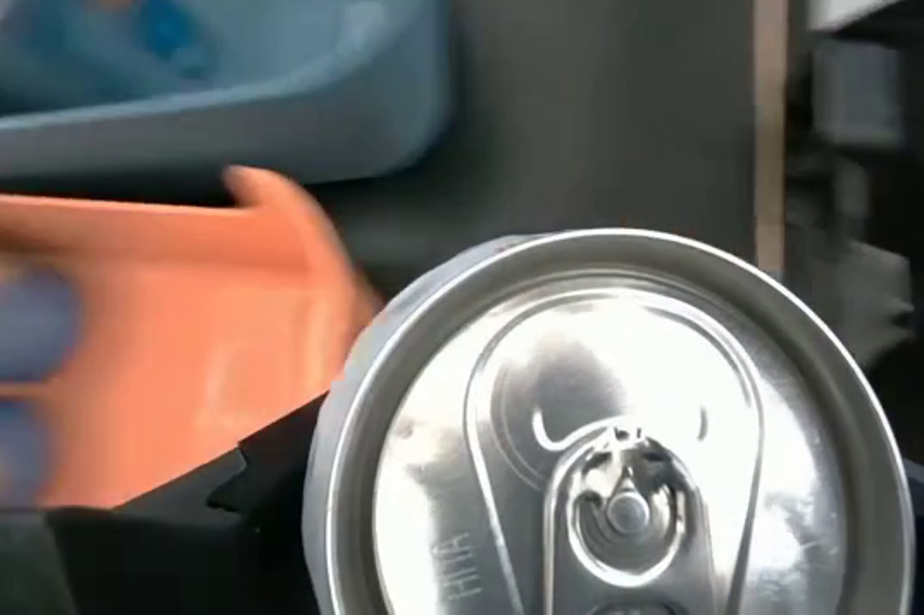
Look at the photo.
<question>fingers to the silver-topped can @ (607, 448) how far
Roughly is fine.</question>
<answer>0.05 metres</answer>
